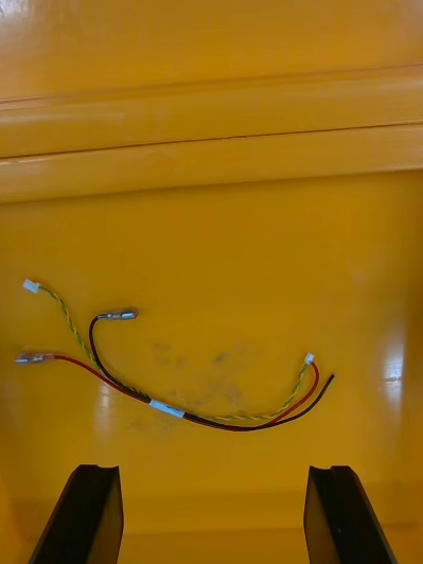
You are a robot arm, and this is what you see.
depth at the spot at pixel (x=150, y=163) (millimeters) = 141
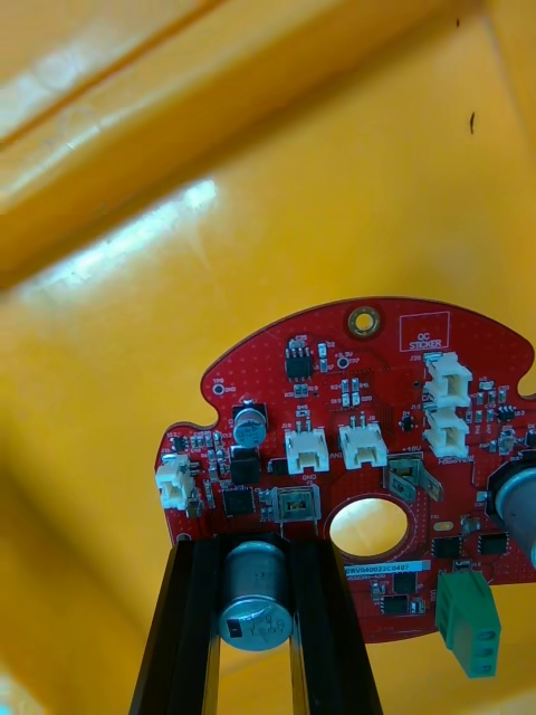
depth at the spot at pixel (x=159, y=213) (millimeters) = 195
